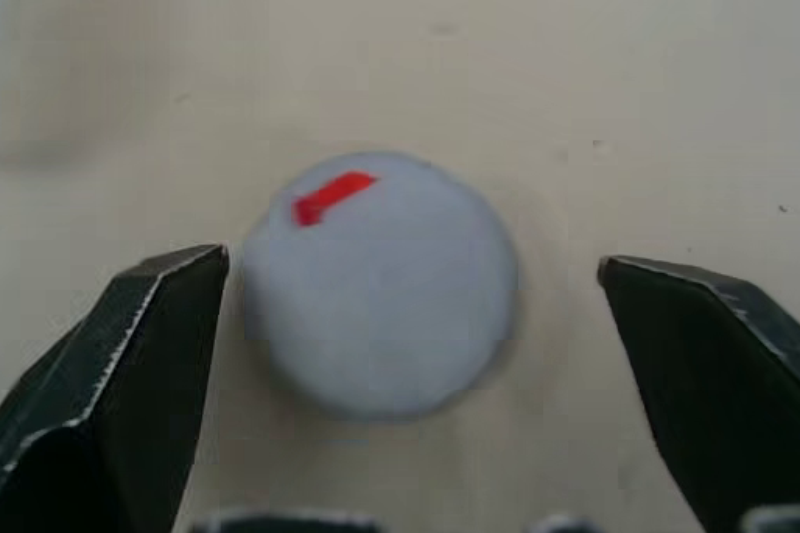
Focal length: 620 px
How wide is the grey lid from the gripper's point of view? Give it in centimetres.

4.9 cm

